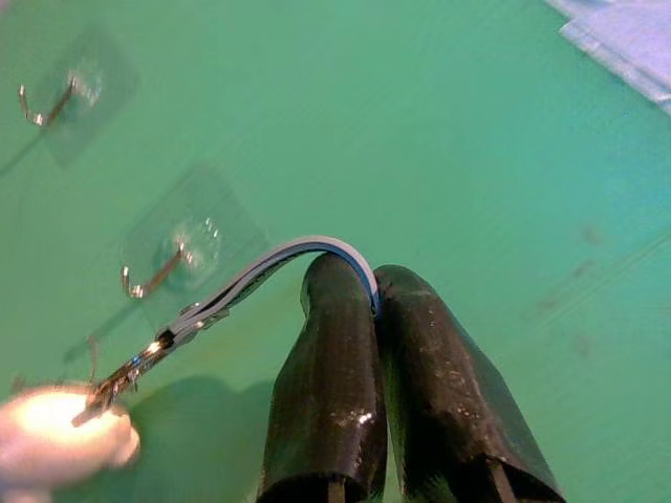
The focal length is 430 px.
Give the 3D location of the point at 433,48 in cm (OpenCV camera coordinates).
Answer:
(3.3, -6.3, 13.6)

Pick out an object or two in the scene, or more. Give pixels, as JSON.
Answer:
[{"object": "keys", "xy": [118, 379]}]

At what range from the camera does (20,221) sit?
196 mm

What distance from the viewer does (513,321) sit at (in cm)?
11.0

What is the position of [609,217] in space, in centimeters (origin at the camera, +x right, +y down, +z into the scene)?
(7.1, -0.8, 10.8)

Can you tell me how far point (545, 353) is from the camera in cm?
10.6

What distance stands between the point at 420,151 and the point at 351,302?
2.71 inches

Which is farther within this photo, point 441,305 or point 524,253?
point 524,253

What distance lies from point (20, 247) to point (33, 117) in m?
0.065

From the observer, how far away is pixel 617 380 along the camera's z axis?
0.327ft

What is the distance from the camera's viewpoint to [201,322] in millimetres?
127

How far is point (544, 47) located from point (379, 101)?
50mm

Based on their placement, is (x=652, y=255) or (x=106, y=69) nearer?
(x=652, y=255)

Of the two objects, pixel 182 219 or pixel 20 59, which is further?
pixel 20 59

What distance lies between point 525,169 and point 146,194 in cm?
13.6

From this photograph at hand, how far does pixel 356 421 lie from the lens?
2.23 inches

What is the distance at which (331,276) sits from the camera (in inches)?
3.68

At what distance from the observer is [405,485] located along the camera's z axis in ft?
0.214
